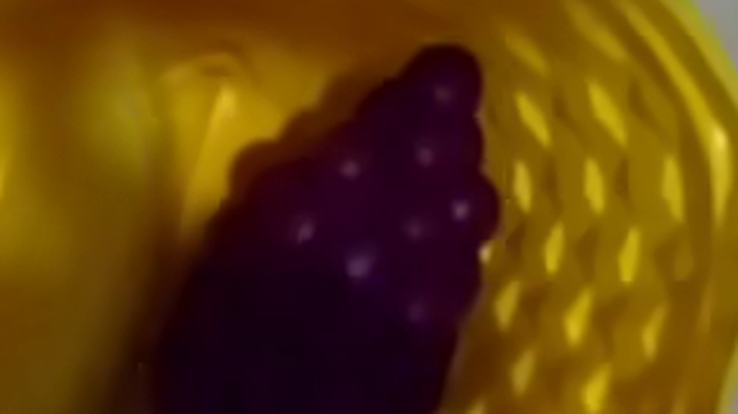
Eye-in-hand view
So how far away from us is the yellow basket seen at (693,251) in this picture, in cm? The depth is 19.2 centimeters.
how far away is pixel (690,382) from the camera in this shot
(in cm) Its depth is about 18.5 centimeters.
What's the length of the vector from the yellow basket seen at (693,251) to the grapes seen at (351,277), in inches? approx 2.8 inches
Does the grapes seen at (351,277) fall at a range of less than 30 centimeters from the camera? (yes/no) Yes.
